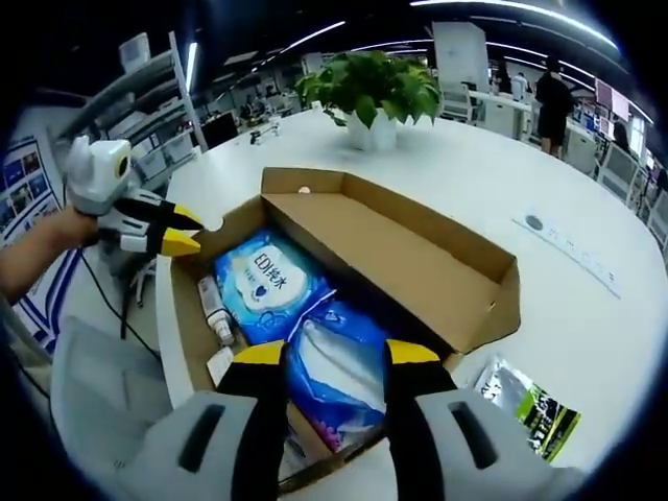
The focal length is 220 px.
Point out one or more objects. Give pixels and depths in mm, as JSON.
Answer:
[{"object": "blue bag", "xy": [334, 371], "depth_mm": 152}, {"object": "small bottle", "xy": [217, 313], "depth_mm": 225}, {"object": "wipes pack", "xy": [267, 276], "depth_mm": 242}]

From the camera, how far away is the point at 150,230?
0.174 metres

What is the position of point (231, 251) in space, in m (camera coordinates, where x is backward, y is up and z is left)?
(-0.292, -0.006, 0.149)

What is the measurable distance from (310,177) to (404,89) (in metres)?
0.329

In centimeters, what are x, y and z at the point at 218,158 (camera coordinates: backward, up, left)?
(-94.4, 45.1, 59.1)

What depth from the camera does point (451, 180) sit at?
0.400m

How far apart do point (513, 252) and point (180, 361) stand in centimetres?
48.8

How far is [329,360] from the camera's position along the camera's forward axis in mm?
159

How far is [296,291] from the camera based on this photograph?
0.215 metres

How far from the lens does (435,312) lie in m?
0.134

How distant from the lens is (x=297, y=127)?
1018 mm

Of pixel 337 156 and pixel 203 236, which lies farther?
pixel 337 156

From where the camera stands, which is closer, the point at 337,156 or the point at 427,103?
the point at 427,103

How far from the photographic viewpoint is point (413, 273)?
0.180m

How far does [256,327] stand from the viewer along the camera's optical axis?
198mm

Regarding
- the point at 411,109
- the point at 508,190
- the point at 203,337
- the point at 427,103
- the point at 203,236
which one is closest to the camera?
the point at 203,337

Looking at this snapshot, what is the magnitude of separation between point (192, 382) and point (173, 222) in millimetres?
199

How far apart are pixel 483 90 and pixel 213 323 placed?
5.693 meters
